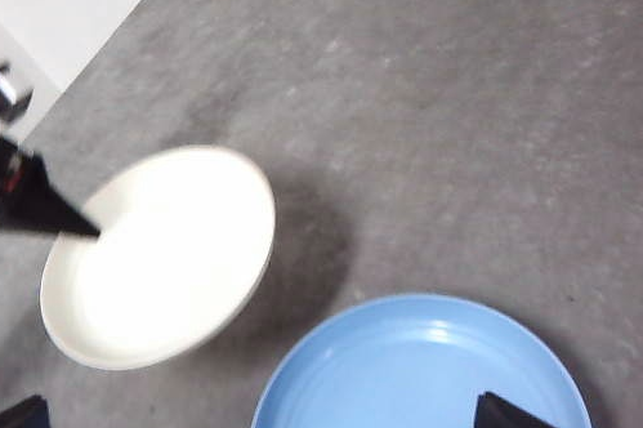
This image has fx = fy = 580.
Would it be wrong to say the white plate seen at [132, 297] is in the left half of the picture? No.
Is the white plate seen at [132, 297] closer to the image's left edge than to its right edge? Yes.
